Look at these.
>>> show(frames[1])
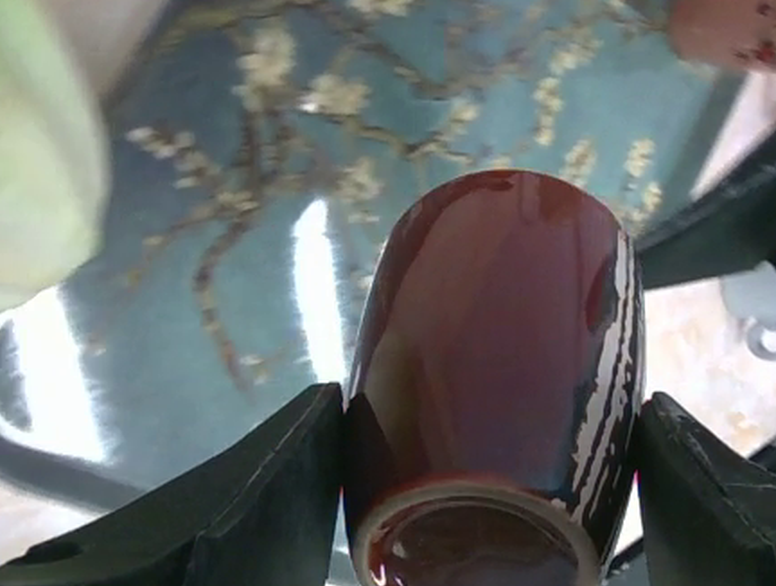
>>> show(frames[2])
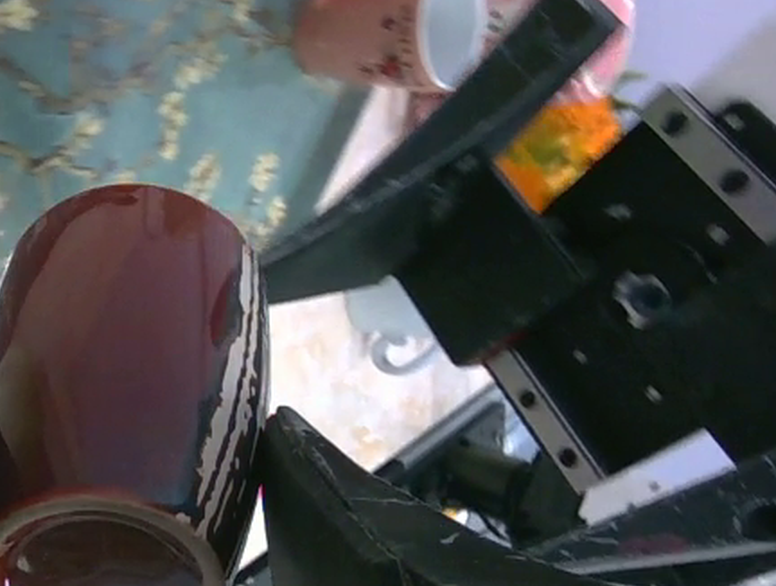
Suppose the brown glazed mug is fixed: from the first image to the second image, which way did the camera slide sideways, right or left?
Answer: Right.
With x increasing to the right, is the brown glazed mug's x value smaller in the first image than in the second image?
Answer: No.
